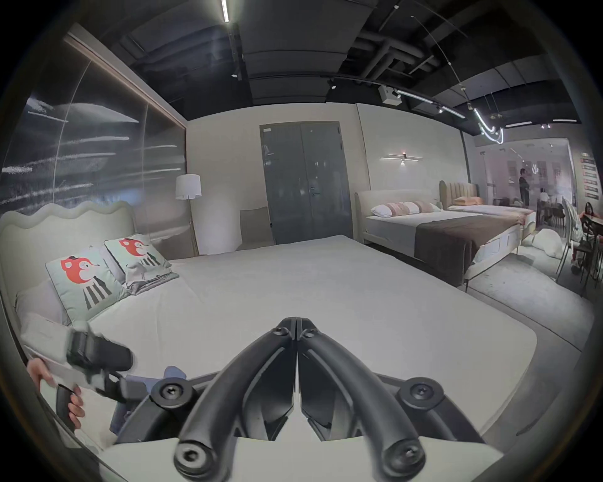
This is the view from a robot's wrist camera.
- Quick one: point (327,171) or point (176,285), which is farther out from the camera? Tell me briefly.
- Looks like point (327,171).
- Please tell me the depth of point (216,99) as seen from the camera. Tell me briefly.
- 2.38 meters or so.
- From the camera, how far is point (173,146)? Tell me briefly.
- Maybe 2.10 meters.
